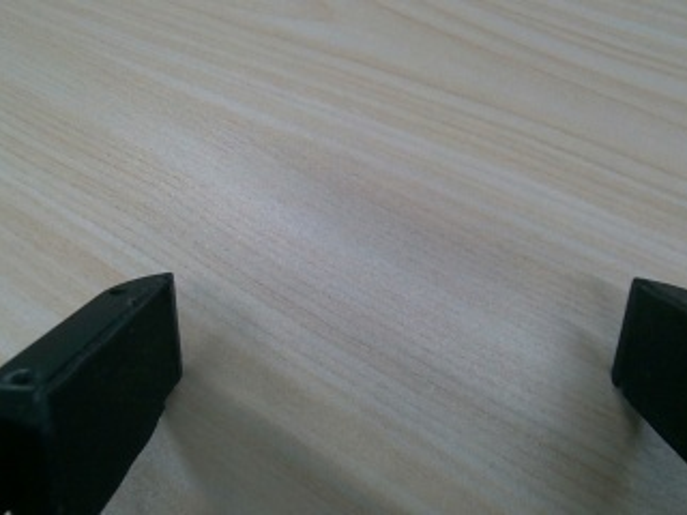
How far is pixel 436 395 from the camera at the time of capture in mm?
98

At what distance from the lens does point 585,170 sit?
123 millimetres

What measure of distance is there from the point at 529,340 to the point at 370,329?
3.5 cm

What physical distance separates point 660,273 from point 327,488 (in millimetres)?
90

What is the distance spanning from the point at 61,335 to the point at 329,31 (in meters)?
0.125

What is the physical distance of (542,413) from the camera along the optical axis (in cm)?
9.6

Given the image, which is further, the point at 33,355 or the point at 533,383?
the point at 533,383

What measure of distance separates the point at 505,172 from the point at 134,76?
0.369 feet

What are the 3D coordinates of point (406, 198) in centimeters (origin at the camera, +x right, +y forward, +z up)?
(1.6, 12.0, 1.5)

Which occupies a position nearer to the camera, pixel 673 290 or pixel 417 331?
pixel 673 290

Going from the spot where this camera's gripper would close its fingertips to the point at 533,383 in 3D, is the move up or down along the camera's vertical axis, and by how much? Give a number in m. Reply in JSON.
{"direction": "down", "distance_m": 0.020}

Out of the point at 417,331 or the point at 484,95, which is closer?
the point at 417,331

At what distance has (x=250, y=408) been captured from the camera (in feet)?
0.321

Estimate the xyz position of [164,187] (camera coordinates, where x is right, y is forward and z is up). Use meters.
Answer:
(-0.047, 0.123, 0.018)

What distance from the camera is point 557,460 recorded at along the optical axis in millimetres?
92

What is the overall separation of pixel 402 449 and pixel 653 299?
5.4 centimetres

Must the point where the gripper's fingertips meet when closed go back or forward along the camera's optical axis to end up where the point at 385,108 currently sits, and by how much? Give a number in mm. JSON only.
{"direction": "forward", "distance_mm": 21}

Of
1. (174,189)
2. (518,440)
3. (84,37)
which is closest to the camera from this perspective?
(518,440)

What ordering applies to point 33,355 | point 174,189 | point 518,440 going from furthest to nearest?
point 174,189 → point 518,440 → point 33,355

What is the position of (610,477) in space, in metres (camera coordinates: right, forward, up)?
(0.053, 0.091, -0.043)

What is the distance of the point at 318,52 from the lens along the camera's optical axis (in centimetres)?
14.4

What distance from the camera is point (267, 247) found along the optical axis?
0.114 metres

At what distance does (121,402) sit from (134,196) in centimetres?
7.2

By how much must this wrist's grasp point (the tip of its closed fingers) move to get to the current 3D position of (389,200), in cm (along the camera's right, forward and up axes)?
(0.2, 0.7, 2.1)

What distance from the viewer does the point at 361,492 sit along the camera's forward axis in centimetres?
9.1

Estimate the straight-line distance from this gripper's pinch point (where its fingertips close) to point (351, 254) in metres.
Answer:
0.011

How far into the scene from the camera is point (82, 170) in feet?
0.413
